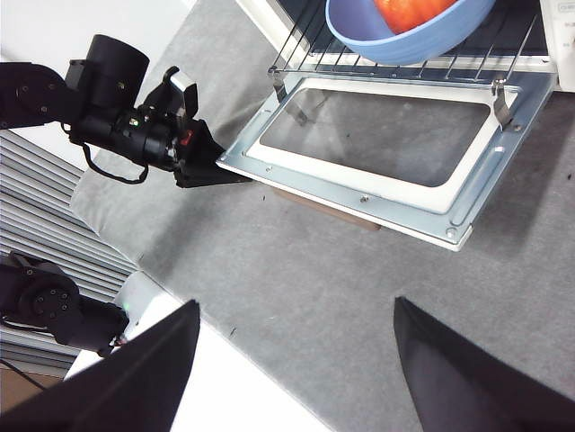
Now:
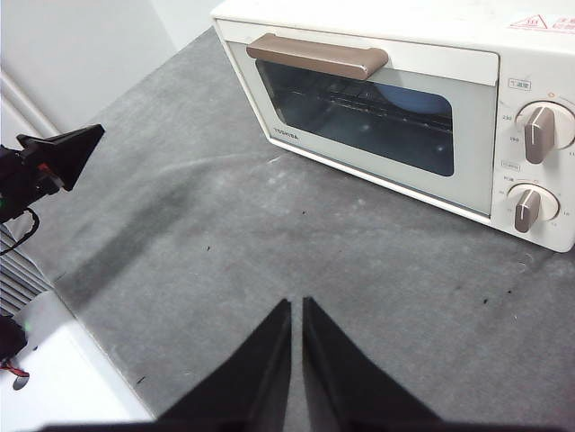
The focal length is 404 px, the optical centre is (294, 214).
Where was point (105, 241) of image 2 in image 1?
[171, 215]
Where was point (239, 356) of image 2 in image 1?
on the gripper
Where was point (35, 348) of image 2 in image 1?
[137, 323]
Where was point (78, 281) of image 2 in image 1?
[158, 256]
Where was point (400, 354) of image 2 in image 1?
[481, 254]
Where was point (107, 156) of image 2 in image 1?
hidden
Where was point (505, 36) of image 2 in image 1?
out of view
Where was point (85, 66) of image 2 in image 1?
hidden
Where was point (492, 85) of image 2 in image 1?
out of view
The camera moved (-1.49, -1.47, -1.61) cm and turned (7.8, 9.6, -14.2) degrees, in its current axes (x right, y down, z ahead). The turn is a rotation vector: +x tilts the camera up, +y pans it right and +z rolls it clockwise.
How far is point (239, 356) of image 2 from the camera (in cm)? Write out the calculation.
Same point in image 1: it moves with the camera, so can't triangulate
Depth by eye ~ 8.7 cm
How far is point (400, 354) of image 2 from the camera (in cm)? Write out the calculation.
Same point in image 1: (481, 254)
Lens distortion: small
Corrected for the turn = (481, 254) rotated by (-7.8, -9.6, 14.2) degrees = (387, 342)
Disparity in x = 387 - 400 = -13 px
Pixels from centre = 387 - 294 = 93 px
Depth = (focal length * move right - pixels from centre * move ahead) / disparity = (404 * (-1.49) - 93 * (-1.61)) / (-13) = (-601.96 - (-149.73)) / (-13) = -452.23 / (-13) = 34.8 cm
